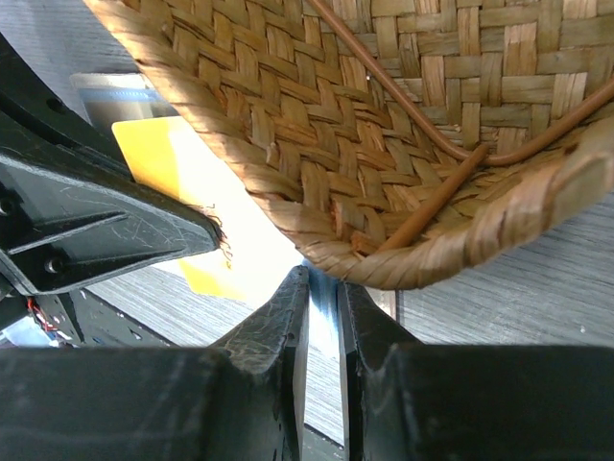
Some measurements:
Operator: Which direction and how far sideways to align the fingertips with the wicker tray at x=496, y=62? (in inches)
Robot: Should be 1.6 in to the right.
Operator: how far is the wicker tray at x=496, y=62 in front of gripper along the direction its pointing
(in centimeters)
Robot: 0.8 cm or so.
